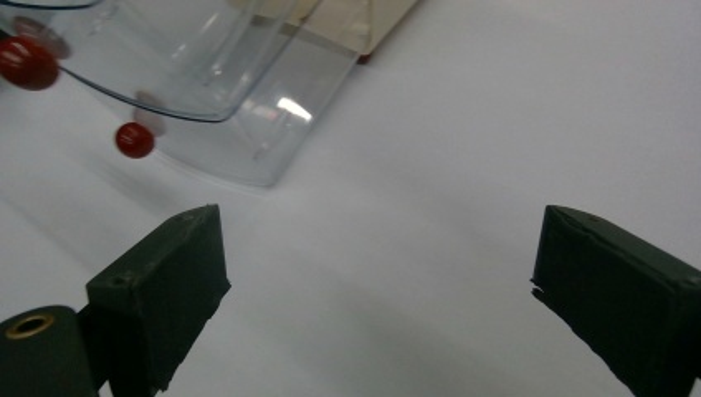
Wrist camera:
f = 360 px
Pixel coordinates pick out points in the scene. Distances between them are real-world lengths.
How far is pixel (432, 32) located from pixel (448, 364)? approx. 22.8cm
Estimate the real-world distance between pixel (581, 354) and pixel (424, 62). approx. 19.4cm
Could you estimate how far pixel (448, 364) is from the camera? approx. 14.5cm
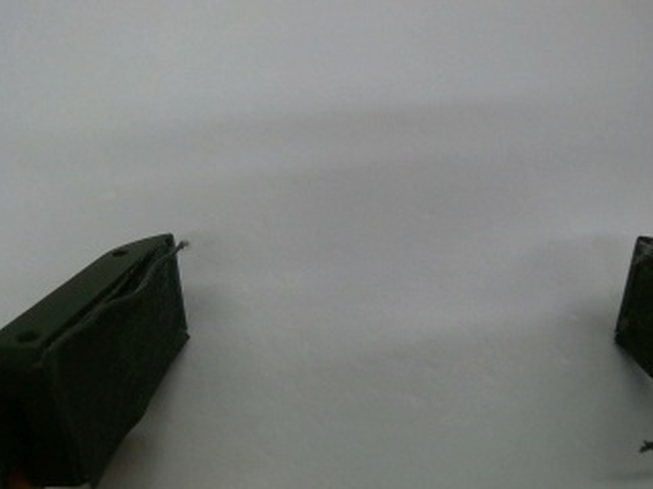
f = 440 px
How far is pixel (619, 365) located from pixel (174, 416)? approx. 8.8cm
Estimate the real-world distance between pixel (517, 72) and pixel (149, 382). approx. 12.1cm
Could you estimate how far pixel (619, 365) is from the camera? approx. 8.7cm
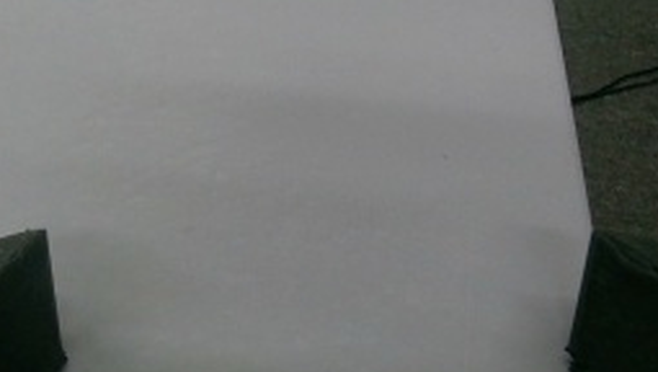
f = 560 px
How far is pixel (205, 347) located from pixel (321, 11)? approx. 9.7cm
Estimate the real-world distance between pixel (535, 3) and pixel (507, 262). approx. 8.1cm
Could you estimate how far pixel (161, 45) is from the camera? approx. 14.7cm
